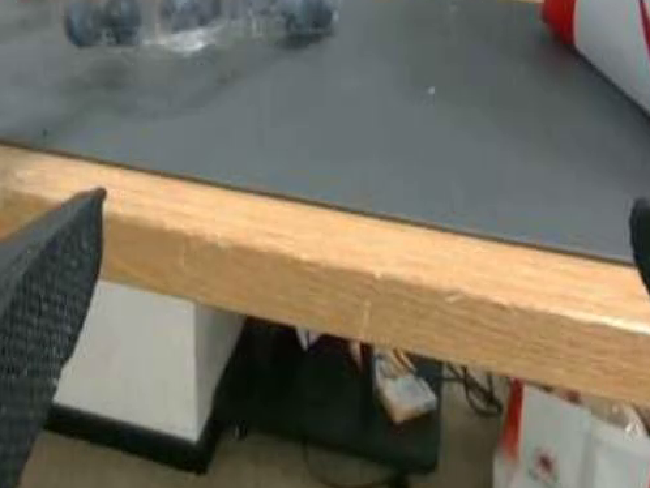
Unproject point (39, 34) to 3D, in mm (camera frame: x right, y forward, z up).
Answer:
(-177, 382, 97)

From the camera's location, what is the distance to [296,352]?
52.87 inches

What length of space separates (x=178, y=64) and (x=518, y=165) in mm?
193

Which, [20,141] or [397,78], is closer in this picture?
[20,141]

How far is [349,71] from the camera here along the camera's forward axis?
37.4 cm

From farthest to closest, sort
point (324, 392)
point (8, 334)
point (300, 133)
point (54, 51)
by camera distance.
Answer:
point (324, 392)
point (54, 51)
point (300, 133)
point (8, 334)

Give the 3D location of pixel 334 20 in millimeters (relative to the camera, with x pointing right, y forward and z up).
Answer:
(7, 441, 119)

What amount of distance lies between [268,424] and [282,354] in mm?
147

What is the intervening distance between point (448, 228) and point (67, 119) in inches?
6.96

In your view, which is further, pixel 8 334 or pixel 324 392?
pixel 324 392

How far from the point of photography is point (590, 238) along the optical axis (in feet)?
0.774

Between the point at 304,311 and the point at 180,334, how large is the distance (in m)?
0.920

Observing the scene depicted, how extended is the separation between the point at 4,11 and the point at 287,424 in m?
0.889

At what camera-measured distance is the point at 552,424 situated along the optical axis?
3.197 feet

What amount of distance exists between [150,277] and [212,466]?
1.036 meters

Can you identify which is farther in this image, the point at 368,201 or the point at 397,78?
the point at 397,78

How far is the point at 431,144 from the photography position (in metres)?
0.295

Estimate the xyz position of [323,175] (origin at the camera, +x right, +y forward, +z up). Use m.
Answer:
(-0.001, 0.262, 0.021)

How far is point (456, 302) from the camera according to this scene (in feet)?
0.684

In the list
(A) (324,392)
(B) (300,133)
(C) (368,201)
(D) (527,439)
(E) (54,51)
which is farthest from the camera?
(A) (324,392)

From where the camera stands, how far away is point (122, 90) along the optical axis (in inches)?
12.52

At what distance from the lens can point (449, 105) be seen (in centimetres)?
33.7

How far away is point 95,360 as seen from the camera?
117.1 cm
